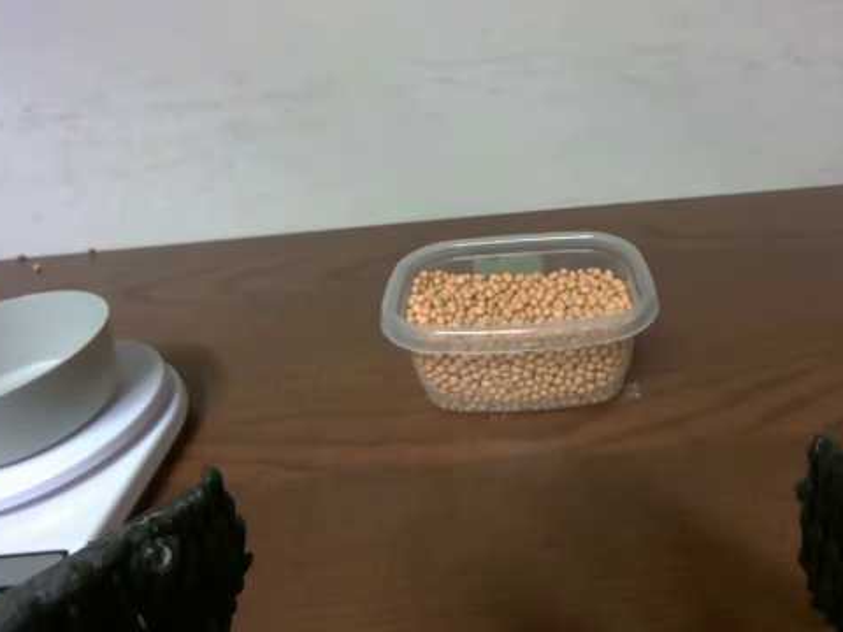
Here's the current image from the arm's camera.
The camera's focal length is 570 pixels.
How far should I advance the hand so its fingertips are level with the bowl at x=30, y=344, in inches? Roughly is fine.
9 inches
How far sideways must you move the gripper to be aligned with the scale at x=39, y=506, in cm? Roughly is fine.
24 centimeters to the left
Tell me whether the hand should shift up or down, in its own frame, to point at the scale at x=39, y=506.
down
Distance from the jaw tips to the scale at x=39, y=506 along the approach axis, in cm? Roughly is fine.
15 centimeters
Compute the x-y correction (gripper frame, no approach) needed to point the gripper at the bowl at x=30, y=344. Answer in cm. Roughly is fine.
30 centimeters to the left; 9 centimeters down
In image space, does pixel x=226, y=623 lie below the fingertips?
yes
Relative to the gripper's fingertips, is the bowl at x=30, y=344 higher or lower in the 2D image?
higher
